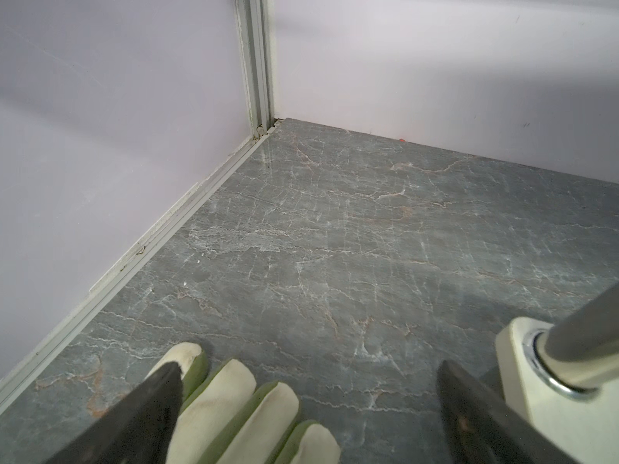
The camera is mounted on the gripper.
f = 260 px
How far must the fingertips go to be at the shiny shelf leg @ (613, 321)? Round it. 12cm
